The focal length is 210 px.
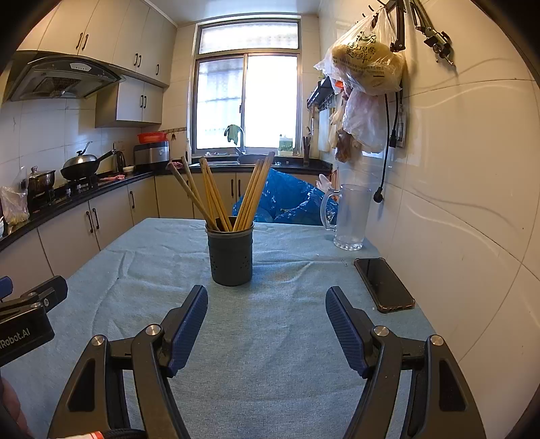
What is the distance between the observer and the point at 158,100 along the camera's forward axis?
5.371 ft

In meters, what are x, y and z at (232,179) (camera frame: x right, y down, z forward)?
(-0.257, -0.403, 1.502)

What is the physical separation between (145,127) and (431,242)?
2515mm

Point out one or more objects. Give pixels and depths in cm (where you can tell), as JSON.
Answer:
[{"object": "blue cloth-covered table", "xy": [270, 355], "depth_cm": 22.0}, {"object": "dark grey utensil holder", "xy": [230, 257], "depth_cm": 32.4}, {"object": "clear glass pitcher", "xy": [351, 220]}, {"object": "blue plastic bag", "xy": [287, 203], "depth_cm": 89.3}, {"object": "black phone", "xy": [383, 284], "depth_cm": 33.6}]

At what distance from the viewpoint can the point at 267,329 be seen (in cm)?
26.0

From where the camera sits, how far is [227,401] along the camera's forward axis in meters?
0.158

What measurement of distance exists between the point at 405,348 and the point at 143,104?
7.268 feet

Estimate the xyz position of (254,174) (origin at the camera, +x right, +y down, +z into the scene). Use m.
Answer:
(-0.021, -0.106, 0.364)

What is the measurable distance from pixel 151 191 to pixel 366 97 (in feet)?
5.294

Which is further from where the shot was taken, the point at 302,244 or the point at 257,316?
the point at 302,244

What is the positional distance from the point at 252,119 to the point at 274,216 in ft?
4.864

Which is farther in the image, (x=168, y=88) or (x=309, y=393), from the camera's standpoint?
(x=168, y=88)

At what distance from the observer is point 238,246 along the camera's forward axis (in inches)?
12.61

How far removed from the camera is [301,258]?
1.442ft

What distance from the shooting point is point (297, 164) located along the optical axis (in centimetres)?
180.5

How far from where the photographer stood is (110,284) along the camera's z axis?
30.7 cm

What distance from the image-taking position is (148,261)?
393 mm

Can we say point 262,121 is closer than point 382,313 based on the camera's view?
No
